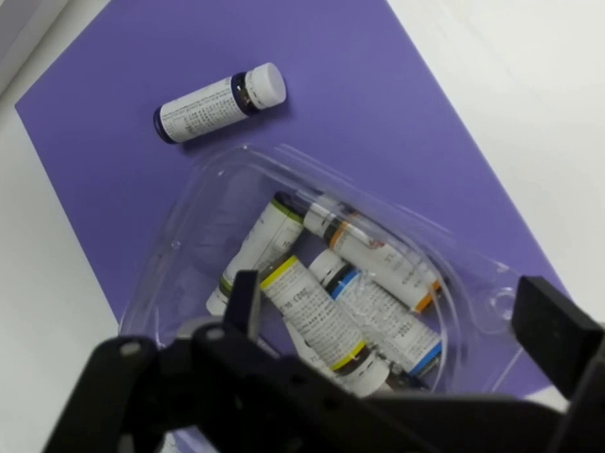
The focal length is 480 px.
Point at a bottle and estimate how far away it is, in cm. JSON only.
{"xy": [250, 91], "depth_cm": 26.2}
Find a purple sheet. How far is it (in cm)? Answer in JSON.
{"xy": [366, 115], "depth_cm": 25.8}
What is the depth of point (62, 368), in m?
0.37
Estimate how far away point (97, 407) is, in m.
0.09
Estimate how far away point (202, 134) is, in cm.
28.9
